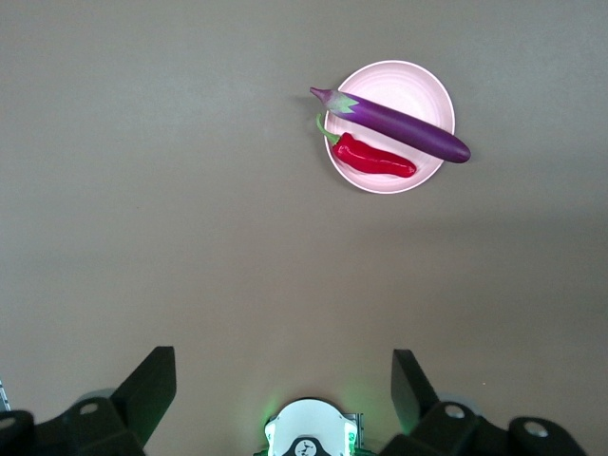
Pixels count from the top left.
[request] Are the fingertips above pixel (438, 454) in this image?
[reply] Yes.
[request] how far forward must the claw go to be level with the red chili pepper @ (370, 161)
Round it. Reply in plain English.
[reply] The gripper's remaining advance to be level with the red chili pepper @ (370, 161) is 41 centimeters.
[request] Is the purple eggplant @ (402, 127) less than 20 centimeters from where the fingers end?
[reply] no
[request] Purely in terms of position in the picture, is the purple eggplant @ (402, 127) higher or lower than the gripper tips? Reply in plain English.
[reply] The purple eggplant @ (402, 127) is higher in the picture.
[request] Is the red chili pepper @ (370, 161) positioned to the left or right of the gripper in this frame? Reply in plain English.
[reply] With respect to the fingers, the red chili pepper @ (370, 161) is located on the right.
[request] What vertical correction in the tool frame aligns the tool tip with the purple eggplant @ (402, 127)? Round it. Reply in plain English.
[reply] In the tool frame, the vertical correction needed to align with the purple eggplant @ (402, 127) is 18 centimeters up.
